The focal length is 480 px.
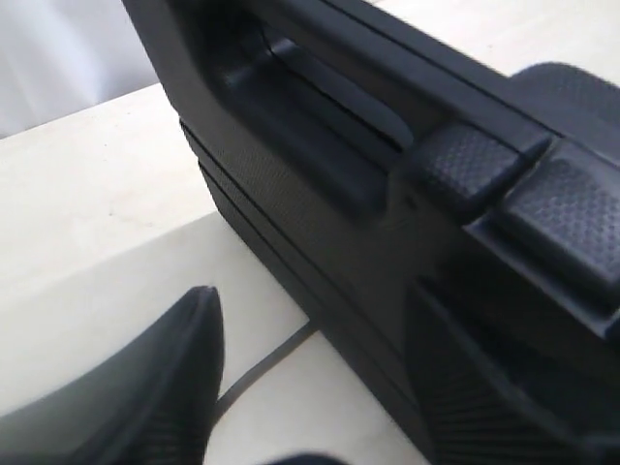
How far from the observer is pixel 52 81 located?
17.75 inches

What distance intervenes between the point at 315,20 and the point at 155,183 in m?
0.293

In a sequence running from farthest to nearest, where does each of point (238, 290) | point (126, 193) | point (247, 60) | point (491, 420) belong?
1. point (126, 193)
2. point (238, 290)
3. point (247, 60)
4. point (491, 420)

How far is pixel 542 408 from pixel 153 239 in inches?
13.18

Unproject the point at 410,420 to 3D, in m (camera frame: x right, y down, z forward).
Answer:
(0.053, 0.109, 0.249)

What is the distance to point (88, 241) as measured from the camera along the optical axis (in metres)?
0.369

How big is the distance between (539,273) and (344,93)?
0.104 m

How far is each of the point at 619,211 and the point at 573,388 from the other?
0.144ft

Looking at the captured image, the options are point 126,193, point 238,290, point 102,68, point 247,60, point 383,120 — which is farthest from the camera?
point 102,68

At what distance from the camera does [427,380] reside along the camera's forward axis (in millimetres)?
112

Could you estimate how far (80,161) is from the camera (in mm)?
432

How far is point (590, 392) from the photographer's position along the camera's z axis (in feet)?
0.239

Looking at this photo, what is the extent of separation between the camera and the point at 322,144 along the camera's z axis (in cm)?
17.7

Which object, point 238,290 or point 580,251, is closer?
point 580,251

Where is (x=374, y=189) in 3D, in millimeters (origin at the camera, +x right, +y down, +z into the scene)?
(22, -7, 161)

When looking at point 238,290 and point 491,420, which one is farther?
point 238,290

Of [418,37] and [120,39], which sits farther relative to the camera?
[120,39]

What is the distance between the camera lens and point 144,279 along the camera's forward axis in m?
0.344

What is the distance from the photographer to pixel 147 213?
387mm

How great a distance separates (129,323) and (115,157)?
177mm

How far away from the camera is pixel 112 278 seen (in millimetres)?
345

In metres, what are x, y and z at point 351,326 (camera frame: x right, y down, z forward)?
(0.022, 0.060, 0.245)
